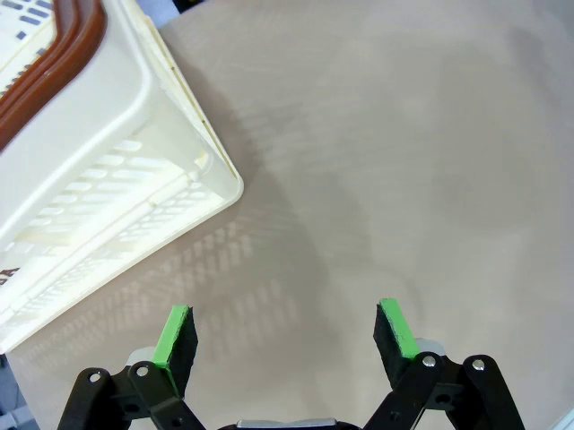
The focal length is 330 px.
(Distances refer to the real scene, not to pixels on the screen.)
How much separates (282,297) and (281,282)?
1.2cm

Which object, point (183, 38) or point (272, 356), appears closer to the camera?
point (272, 356)

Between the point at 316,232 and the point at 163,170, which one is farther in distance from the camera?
the point at 316,232

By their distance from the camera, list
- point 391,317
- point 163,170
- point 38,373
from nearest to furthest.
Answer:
1. point 391,317
2. point 163,170
3. point 38,373

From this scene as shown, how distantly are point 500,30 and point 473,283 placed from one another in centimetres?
28.0

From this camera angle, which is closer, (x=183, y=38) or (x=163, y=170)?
(x=163, y=170)

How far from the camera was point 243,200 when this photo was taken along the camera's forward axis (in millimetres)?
267

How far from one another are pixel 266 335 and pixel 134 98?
206mm

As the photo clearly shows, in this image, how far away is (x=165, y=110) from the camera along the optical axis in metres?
0.123

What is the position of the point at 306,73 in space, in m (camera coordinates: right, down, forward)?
(0.018, -0.135, 0.277)

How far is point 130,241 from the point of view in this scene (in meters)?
0.223

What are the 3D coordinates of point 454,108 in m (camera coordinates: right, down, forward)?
(0.153, -0.102, 0.259)

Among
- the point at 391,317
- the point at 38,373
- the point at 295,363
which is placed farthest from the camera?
the point at 38,373

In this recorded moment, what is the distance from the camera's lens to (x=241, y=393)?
245 millimetres

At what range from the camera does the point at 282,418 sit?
23.9 centimetres

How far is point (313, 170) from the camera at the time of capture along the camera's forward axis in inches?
10.40

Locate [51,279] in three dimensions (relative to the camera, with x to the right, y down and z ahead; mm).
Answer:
(-165, 41, 184)

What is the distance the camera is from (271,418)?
24.0cm

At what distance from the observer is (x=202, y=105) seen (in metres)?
0.283

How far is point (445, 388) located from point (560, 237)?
0.848 feet

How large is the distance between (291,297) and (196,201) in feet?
0.343

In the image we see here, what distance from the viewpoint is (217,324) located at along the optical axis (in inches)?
10.04

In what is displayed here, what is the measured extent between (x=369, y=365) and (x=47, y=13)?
42.3 centimetres
